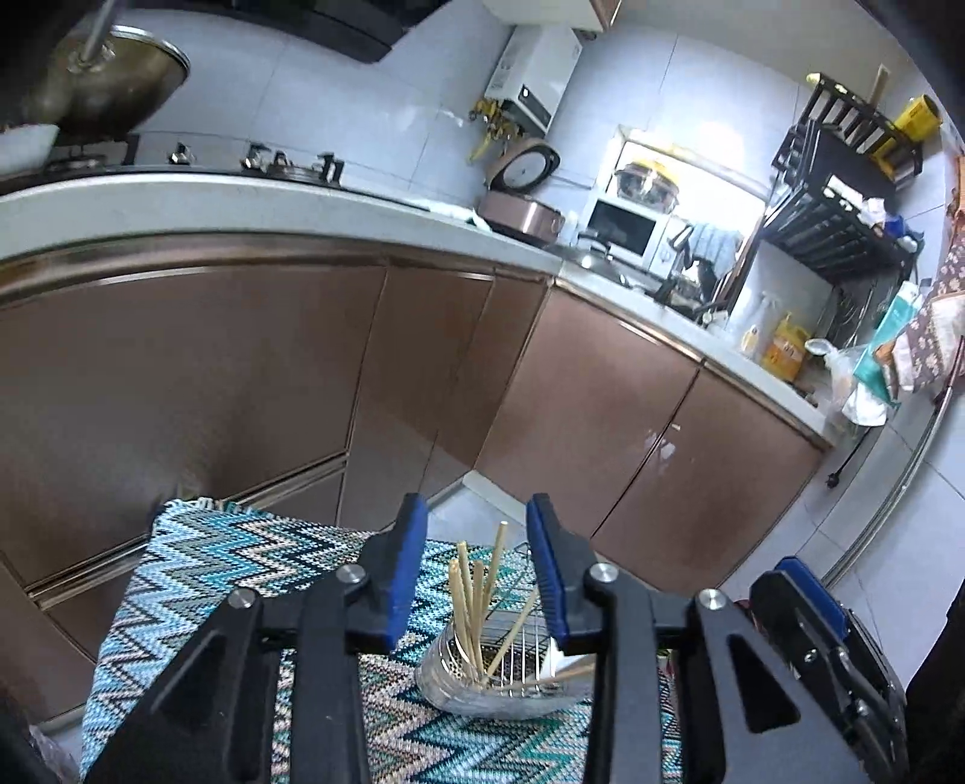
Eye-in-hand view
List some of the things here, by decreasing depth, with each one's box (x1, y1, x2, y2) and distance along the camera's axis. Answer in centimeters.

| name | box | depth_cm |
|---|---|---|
| white microwave | [576, 191, 686, 278] | 121.4 |
| rice cooker | [476, 139, 565, 247] | 120.7 |
| yellow bottle | [761, 312, 811, 382] | 98.5 |
| wooden chopstick | [448, 558, 473, 662] | 20.6 |
| clear plastic basket | [416, 609, 593, 719] | 20.2 |

